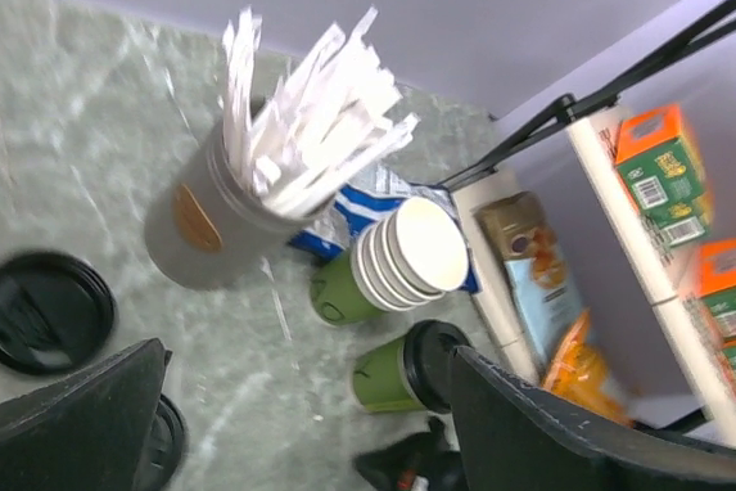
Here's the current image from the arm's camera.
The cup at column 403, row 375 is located 12.7 in from the end effector's fingertips.
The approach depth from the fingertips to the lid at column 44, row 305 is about 5.7 in.
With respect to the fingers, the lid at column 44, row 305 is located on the left.
